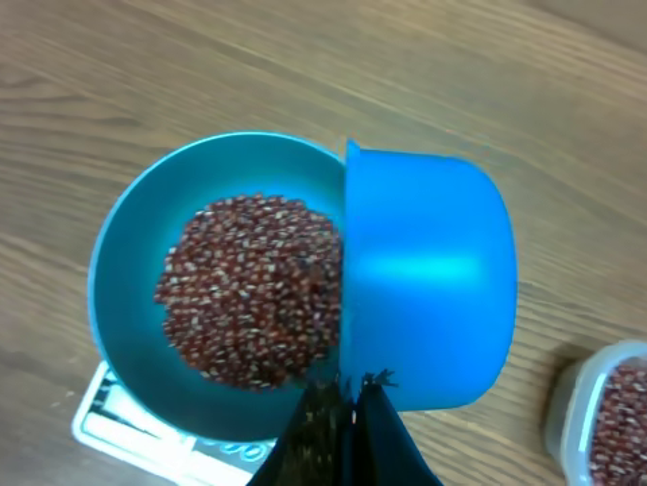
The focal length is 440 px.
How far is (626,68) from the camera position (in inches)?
15.13

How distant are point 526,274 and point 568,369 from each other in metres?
0.079

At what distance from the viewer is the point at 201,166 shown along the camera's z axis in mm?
265

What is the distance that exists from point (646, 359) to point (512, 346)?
0.090 m

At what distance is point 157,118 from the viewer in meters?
0.358

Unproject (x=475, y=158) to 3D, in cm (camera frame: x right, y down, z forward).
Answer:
(12.9, -7.2, 36.2)

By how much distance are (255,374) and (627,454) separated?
0.267m

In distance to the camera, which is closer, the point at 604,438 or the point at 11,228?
the point at 604,438

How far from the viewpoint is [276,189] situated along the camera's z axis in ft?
0.981

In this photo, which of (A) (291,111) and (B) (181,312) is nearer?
(B) (181,312)

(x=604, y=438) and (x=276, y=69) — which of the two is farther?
(x=276, y=69)

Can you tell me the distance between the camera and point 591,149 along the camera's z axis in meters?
0.369

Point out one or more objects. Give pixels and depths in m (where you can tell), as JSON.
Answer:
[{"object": "clear tub", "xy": [576, 392]}, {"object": "small blue scoop", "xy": [427, 297], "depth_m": 0.102}, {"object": "bowl", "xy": [117, 270], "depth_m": 0.251}]

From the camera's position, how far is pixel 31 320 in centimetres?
32.7

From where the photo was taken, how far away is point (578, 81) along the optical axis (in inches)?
14.95

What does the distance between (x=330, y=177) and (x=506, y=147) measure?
0.186m

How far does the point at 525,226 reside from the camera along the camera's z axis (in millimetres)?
354

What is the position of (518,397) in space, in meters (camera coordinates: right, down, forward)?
(0.152, 0.120, 0.330)
